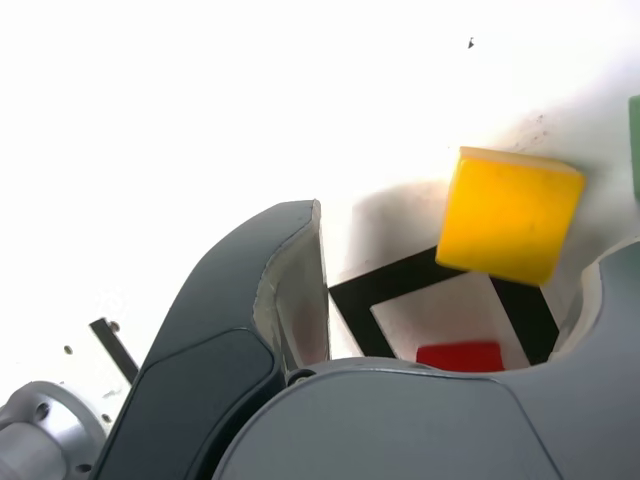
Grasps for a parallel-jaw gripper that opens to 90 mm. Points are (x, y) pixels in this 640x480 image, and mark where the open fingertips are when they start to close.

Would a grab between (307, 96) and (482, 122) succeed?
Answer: No

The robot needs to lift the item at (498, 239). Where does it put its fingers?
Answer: [[422, 190], [580, 219]]

